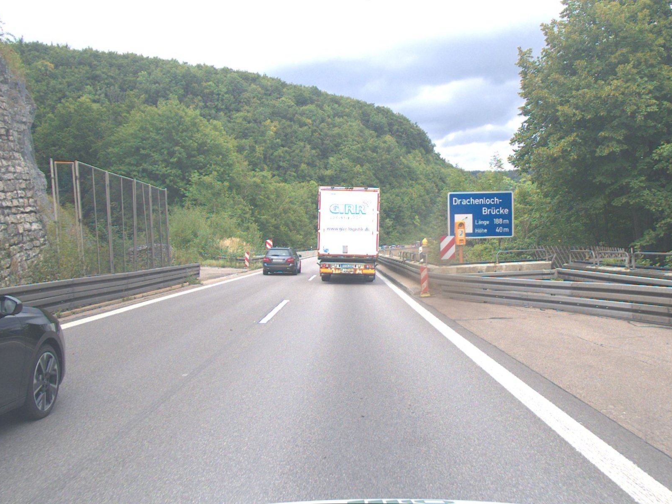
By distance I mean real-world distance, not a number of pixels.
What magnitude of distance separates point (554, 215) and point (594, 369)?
21.8m

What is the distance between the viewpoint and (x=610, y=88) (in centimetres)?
1960

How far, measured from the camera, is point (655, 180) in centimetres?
2201

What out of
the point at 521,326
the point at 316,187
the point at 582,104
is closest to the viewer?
the point at 521,326

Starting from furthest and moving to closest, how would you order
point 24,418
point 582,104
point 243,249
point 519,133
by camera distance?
1. point 243,249
2. point 519,133
3. point 582,104
4. point 24,418

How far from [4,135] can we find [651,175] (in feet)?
67.8

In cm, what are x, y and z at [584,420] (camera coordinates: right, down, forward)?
(221, 143, 597)

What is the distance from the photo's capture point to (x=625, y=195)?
21.6 metres

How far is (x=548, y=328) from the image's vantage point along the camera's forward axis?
12.7m

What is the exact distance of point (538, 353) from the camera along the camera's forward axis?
9.88m

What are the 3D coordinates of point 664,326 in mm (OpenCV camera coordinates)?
(6077, 1304, 12299)

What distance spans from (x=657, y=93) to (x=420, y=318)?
1163 cm

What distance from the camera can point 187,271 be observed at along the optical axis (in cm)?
2789

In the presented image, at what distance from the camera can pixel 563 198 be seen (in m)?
29.5

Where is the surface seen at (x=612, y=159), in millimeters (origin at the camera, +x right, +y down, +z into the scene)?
(9977, -3179, 24106)

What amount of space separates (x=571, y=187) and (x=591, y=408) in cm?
2003

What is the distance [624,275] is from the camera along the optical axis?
1577cm

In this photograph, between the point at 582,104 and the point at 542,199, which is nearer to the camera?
the point at 582,104

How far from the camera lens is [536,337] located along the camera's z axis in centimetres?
1163

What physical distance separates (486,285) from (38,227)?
11.9 m

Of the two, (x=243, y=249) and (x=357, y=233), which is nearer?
(x=357, y=233)

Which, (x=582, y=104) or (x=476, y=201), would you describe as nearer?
(x=582, y=104)

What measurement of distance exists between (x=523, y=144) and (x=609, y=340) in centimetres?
1463
